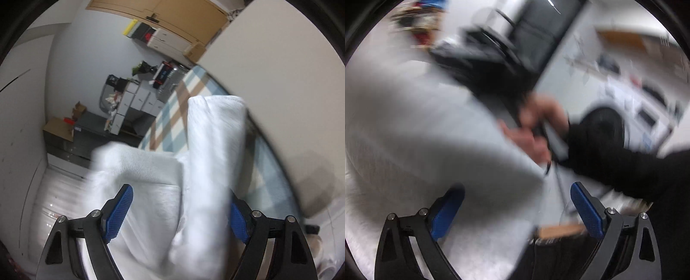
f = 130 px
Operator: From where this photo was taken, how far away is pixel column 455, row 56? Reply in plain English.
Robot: Pixel column 455, row 56 has a depth from the camera of 7.3 centimeters.
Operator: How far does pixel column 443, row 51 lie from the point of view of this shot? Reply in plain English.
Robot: Measured from the camera, pixel column 443, row 51 is 7.0 centimeters away.
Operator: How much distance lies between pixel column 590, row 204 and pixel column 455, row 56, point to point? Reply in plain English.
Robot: The distance separating pixel column 590, row 204 and pixel column 455, row 56 is roughly 14.4 centimeters.
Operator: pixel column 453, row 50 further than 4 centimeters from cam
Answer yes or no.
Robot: Yes
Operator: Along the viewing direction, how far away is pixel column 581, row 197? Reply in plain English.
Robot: Pixel column 581, row 197 appears at a camera distance of 9.1 centimeters.
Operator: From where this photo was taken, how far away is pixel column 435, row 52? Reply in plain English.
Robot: From the viewpoint of this photo, pixel column 435, row 52 is 6.8 centimeters away.
